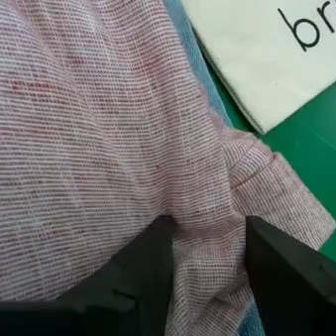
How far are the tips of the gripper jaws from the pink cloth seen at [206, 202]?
0.4 inches
